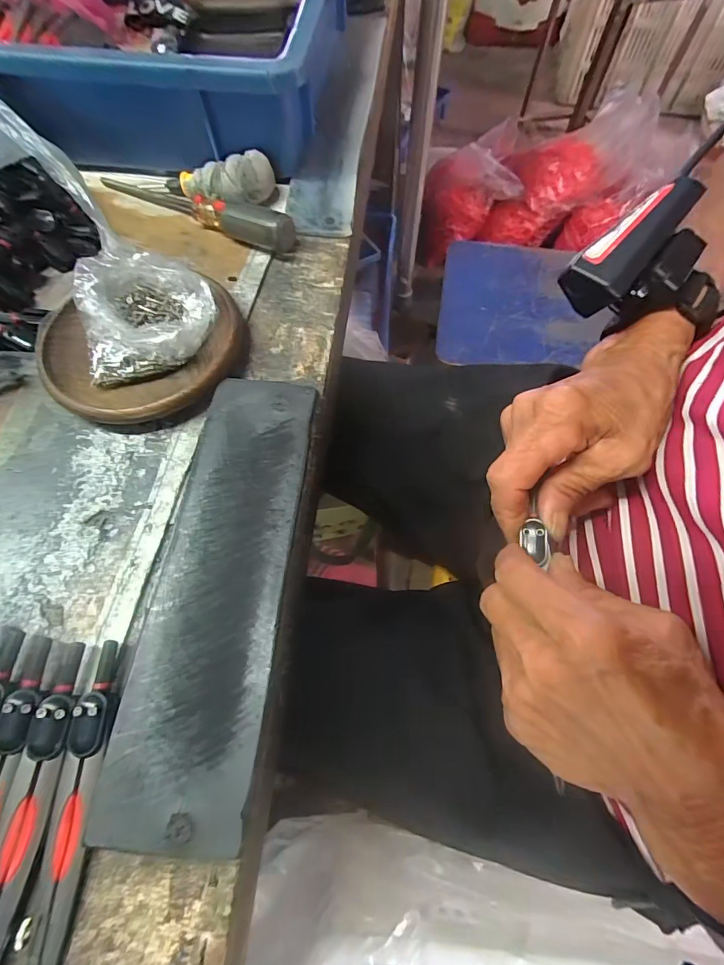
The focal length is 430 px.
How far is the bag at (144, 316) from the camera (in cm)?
25.2
